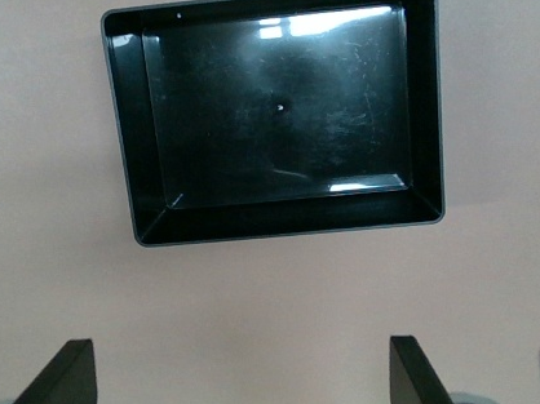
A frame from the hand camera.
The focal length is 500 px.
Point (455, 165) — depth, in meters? 0.60
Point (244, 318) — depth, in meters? 0.67
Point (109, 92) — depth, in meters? 0.59
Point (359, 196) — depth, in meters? 0.60
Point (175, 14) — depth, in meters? 0.52
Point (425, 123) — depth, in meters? 0.53
